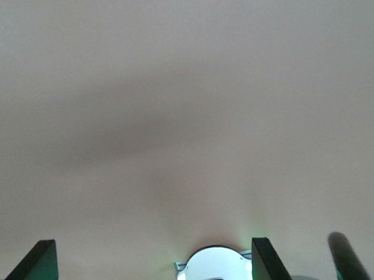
| camera-to-point (165, 215) distance | 732 mm |
| camera-to-point (42, 44) distance | 595 mm |
| camera-to-point (143, 185) distance | 705 mm |
| camera-to-point (346, 193) distance | 703 mm |
| camera-to-point (252, 80) distance | 615 mm |
| camera-to-point (299, 268) distance | 781 mm |
